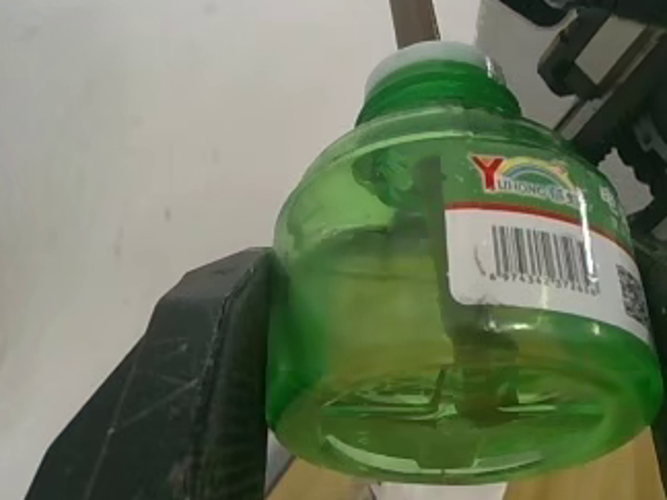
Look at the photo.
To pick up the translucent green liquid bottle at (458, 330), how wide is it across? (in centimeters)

3.9 cm

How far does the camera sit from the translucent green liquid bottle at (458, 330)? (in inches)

3.0 in

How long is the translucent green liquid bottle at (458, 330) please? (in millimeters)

56 mm

